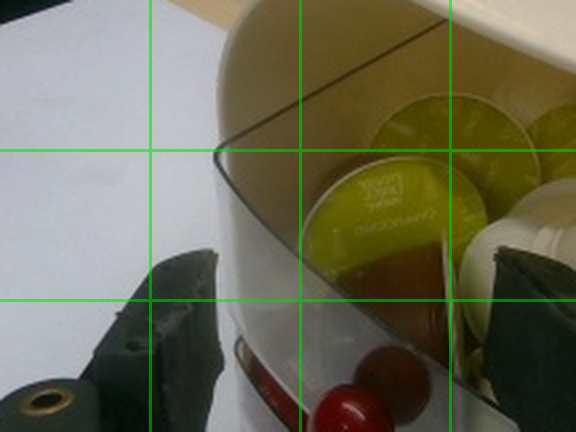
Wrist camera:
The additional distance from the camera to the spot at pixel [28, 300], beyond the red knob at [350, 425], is 20.6 centimetres.
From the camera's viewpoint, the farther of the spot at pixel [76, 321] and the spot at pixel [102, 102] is the spot at pixel [102, 102].
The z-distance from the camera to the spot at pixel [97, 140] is 39.5 centimetres.
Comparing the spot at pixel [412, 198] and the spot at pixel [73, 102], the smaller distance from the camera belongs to the spot at pixel [412, 198].
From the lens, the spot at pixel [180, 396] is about 7.7 centimetres away.
